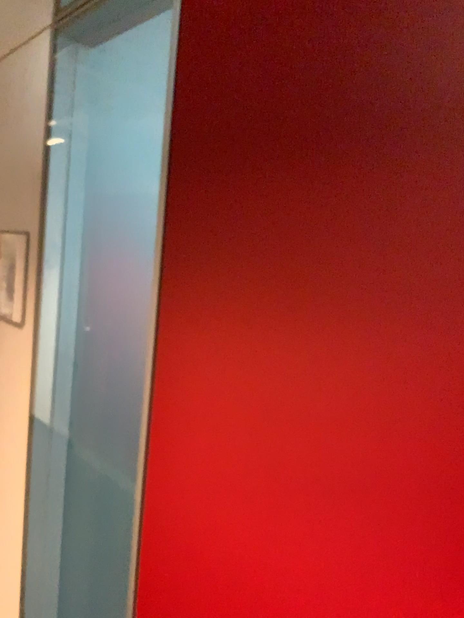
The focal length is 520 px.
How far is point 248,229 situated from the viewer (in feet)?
2.18

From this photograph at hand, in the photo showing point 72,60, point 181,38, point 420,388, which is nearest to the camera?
point 420,388

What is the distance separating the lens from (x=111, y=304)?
1.15 meters

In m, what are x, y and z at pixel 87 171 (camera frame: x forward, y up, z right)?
(1.19, 0.30, -0.33)

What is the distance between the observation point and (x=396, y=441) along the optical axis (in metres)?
0.51

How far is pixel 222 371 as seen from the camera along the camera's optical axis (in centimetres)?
69

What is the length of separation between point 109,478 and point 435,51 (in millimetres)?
1014

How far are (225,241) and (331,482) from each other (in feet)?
1.07

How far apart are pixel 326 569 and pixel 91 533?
2.61ft

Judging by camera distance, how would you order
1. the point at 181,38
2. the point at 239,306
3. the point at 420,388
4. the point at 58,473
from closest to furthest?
the point at 420,388 → the point at 239,306 → the point at 181,38 → the point at 58,473

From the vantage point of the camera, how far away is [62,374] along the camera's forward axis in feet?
3.92

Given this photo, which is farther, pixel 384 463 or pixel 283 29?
pixel 283 29

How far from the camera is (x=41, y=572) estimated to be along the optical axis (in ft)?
3.95

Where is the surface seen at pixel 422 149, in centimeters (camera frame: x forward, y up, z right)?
(49, 14, 18)

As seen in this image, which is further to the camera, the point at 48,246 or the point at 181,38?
the point at 48,246

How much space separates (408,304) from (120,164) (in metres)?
0.78

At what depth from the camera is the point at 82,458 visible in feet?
4.06

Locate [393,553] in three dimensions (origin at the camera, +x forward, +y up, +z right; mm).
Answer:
(509, -244, 158)

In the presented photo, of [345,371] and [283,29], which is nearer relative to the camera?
[345,371]

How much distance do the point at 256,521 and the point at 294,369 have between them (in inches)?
7.9

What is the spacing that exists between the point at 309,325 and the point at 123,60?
2.65 ft

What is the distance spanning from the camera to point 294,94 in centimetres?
61

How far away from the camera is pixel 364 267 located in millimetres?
538
